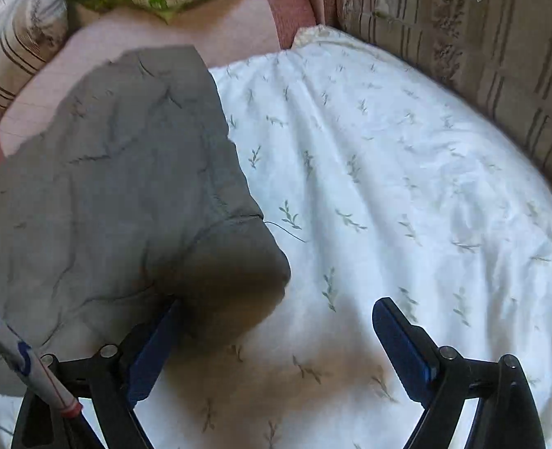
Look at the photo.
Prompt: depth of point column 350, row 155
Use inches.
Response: 8.4 inches

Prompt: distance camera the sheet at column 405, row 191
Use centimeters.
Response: 18.6 centimeters

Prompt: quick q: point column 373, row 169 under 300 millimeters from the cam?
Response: yes

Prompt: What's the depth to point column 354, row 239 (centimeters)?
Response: 17.1 centimeters

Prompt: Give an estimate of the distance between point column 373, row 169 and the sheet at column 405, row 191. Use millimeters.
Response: 34 millimeters

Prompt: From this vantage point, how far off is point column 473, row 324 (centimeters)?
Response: 12.1 centimeters

